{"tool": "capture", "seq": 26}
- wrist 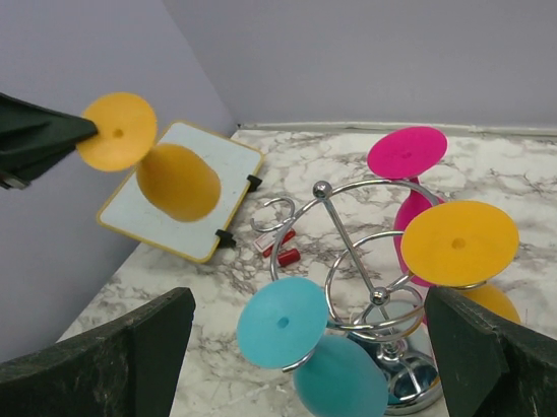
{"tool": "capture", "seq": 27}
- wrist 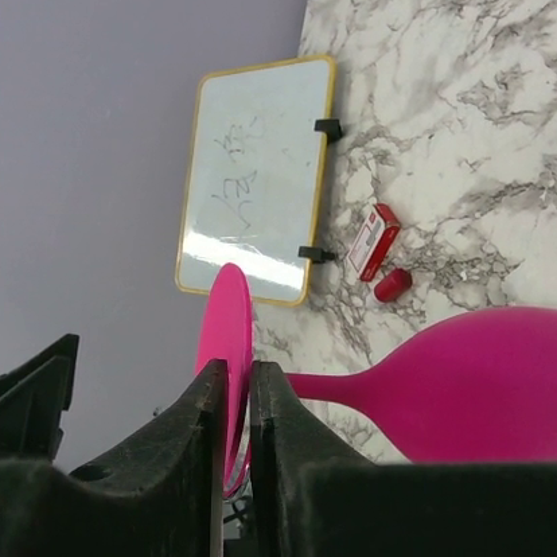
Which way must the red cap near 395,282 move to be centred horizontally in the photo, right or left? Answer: left
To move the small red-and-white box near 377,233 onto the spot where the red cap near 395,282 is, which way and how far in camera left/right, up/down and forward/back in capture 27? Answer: right by 0.8 cm, down by 4.9 cm, back by 3.6 cm
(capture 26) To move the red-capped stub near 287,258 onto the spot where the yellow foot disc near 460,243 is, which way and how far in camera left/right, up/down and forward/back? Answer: right by 15.2 cm, up by 2.2 cm, back by 38.9 cm
